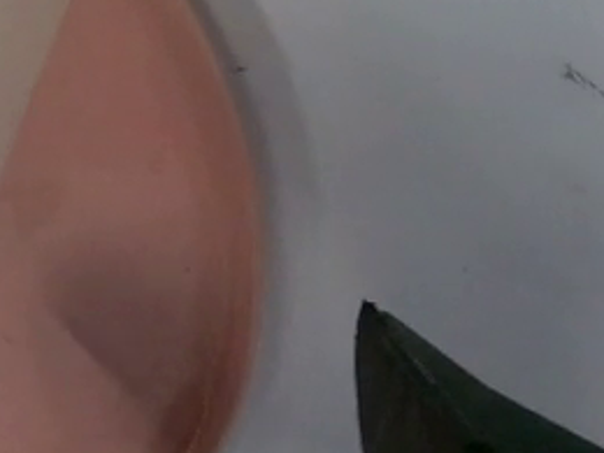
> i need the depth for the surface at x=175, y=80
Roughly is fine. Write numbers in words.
Fourteen centimetres
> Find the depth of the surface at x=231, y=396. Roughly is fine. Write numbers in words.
Seventeen centimetres
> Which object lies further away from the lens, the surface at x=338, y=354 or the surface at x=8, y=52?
The surface at x=338, y=354
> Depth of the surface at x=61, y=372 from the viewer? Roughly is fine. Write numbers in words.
Seventeen centimetres
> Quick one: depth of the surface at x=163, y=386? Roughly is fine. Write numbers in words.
Seventeen centimetres
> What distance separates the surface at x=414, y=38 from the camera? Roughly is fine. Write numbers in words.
Fifteen centimetres
